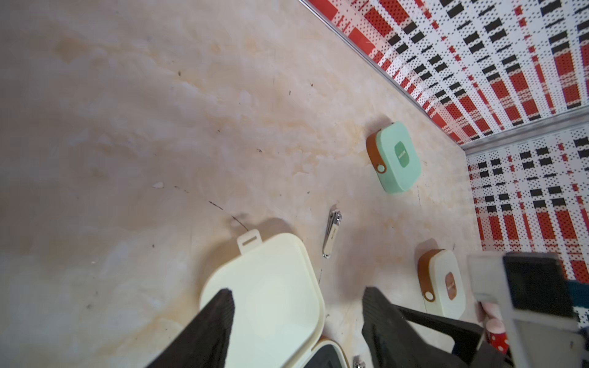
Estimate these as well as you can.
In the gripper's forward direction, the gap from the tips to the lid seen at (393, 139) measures 11.1 inches.
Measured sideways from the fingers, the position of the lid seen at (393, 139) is 6.4 inches to the right.
